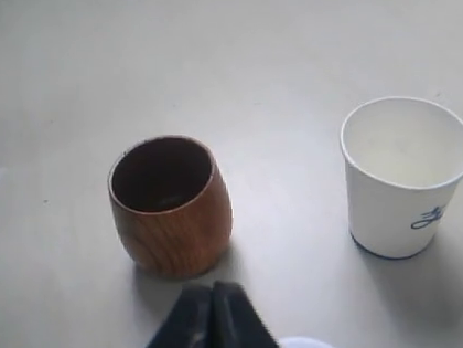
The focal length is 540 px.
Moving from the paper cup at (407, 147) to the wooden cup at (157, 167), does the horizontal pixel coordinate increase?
no
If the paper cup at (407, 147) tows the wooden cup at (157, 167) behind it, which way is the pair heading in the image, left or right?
right
